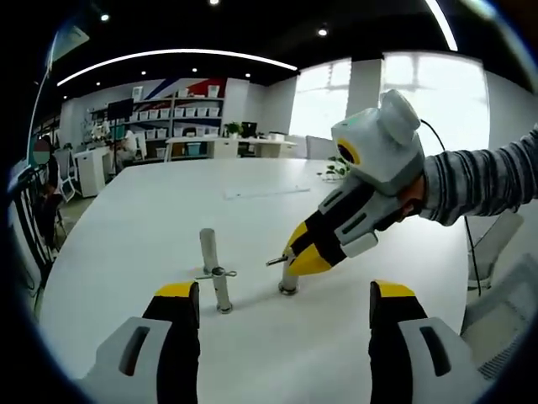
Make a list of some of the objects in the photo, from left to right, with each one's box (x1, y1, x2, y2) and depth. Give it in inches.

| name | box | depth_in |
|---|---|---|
| white storage bin | [149, 109, 159, 120] | 134.2 |
| white storage bin | [156, 147, 166, 159] | 150.7 |
| white storage bin | [157, 129, 167, 139] | 146.3 |
| white storage bin | [160, 108, 171, 119] | 139.6 |
| white desk | [165, 136, 297, 162] | 102.8 |
| white storage bin | [174, 107, 185, 118] | 146.2 |
| white storage bin | [185, 108, 197, 117] | 152.3 |
| white storage bin | [196, 126, 206, 137] | 167.0 |
| white storage bin | [208, 108, 220, 117] | 166.7 |
| white storage bin | [208, 85, 219, 98] | 157.1 |
| green potted plant | [224, 122, 243, 139] | 118.7 |
| gray chair | [306, 136, 339, 160] | 56.7 |

